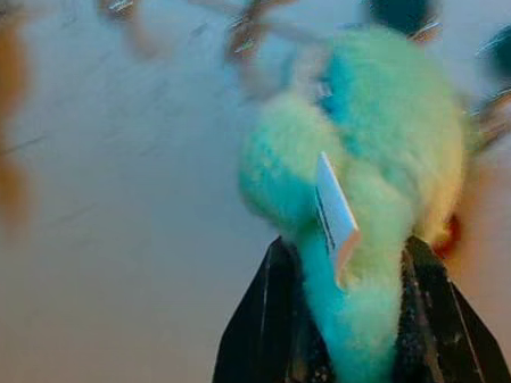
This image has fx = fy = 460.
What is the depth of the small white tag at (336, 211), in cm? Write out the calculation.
Real size ≈ 1.9 cm
Edges: (322, 152), (348, 260)
Apparent size = √((348 - 322)² + (260 - 152)²) = 111 px
Depth = focal length × real size / apparent size = 460 × 1.9 / 111 = 7.9 cm
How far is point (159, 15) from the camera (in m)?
0.15
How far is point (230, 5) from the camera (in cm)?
14.9
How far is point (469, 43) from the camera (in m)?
0.15
